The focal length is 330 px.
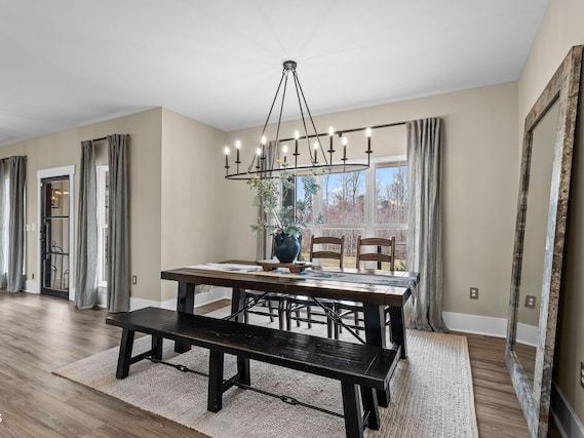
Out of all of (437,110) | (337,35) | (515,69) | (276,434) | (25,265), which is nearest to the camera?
(276,434)

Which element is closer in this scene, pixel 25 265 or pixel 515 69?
pixel 515 69

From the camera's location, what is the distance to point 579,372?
1757 mm

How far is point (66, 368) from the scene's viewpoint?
2.74 m

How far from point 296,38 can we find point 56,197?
5062 mm

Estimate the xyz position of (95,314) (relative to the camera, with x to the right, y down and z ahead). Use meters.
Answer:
(-2.61, 1.27, 4.49)

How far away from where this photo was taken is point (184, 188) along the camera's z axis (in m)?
4.74

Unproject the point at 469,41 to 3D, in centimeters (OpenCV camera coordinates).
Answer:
(149, -149, 278)

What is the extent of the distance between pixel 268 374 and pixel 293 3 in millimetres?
2758

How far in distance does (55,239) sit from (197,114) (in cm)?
336

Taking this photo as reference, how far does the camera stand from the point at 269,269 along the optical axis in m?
2.97

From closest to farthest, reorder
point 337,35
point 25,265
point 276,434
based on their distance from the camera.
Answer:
point 276,434, point 337,35, point 25,265

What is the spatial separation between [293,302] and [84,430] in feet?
6.42

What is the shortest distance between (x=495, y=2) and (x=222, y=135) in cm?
407

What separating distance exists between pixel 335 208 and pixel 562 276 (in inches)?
111

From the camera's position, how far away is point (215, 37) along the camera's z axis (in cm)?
276

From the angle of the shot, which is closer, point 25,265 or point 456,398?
point 456,398

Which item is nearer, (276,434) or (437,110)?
(276,434)

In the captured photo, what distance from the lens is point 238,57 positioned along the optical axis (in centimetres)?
311

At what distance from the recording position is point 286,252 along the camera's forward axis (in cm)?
286

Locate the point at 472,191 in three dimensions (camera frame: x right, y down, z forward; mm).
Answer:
(1998, -306, 3663)

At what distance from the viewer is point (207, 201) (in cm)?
516

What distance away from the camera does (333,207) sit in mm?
4598
